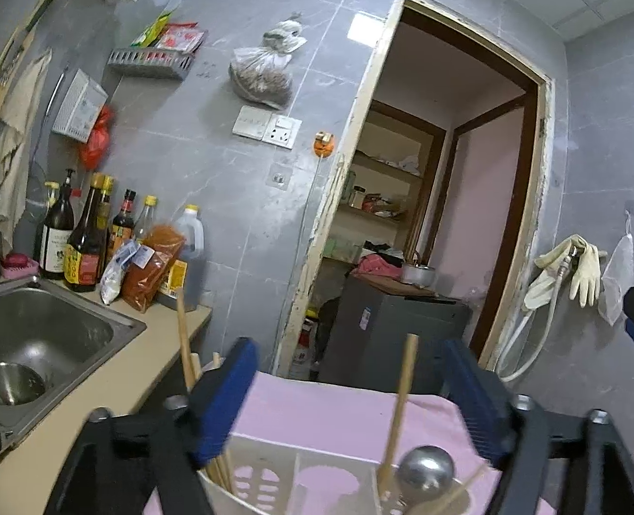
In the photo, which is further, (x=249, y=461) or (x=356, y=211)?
(x=356, y=211)

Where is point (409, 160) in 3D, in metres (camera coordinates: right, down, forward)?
(0.686, -0.736, 2.082)

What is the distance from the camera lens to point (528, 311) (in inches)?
29.81

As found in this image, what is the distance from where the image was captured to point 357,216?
2.137 m

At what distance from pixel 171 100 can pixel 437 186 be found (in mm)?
1838

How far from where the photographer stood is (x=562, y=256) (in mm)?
707

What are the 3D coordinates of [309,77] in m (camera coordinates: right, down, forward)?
(-0.034, -0.505, 0.726)

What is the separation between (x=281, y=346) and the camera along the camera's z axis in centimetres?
79.7

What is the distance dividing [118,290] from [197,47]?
2.280 feet

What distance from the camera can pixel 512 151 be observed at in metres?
1.221

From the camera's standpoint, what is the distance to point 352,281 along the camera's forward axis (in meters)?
1.560

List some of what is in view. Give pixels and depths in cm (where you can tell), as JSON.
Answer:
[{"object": "pink tabletop", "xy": [336, 412], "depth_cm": 42.5}, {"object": "white holder", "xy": [326, 509]}]

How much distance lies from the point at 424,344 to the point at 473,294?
0.331m

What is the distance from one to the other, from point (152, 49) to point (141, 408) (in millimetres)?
821

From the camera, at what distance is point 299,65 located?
718mm

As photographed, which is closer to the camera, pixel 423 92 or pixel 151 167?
pixel 151 167

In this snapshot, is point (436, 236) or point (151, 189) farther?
point (436, 236)

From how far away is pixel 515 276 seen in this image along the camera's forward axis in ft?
2.874
